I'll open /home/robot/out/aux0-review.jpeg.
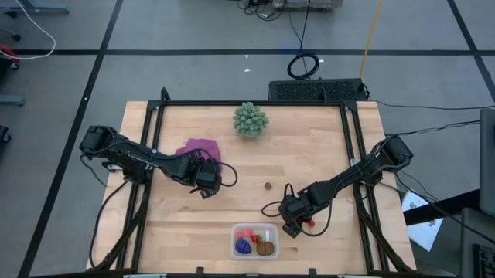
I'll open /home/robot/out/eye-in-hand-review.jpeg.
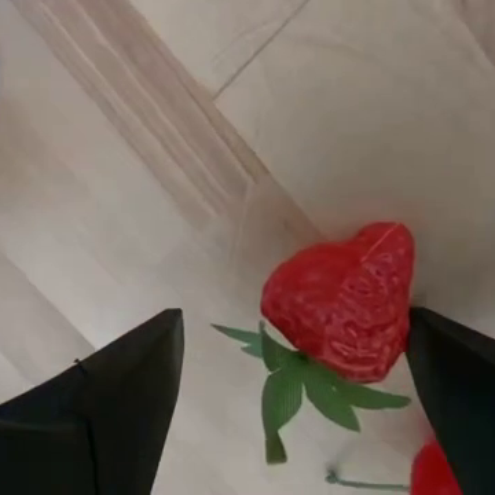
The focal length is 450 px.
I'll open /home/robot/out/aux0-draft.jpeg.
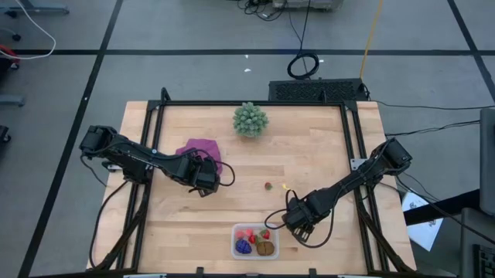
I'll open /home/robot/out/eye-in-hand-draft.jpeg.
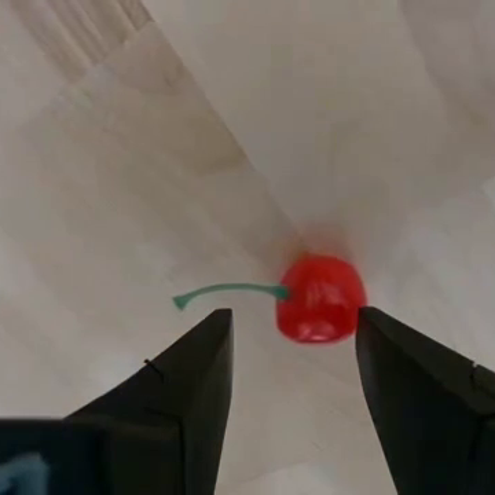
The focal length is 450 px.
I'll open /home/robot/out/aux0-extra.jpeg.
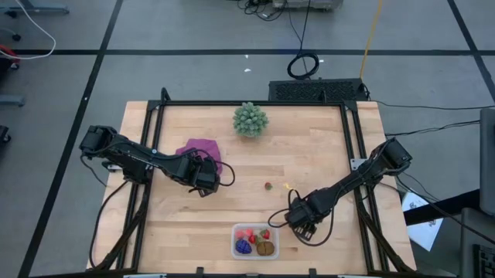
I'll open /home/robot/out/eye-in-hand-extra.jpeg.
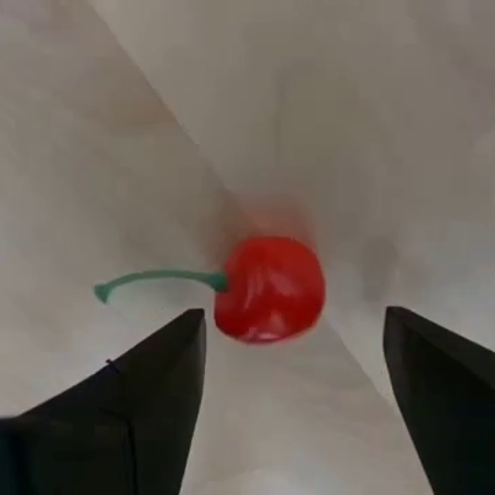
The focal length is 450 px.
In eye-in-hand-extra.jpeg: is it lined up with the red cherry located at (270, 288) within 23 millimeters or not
Yes
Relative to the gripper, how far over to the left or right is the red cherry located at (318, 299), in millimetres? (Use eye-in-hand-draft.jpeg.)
8 millimeters right
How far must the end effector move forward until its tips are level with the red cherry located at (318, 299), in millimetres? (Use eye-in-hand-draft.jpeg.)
18 millimeters
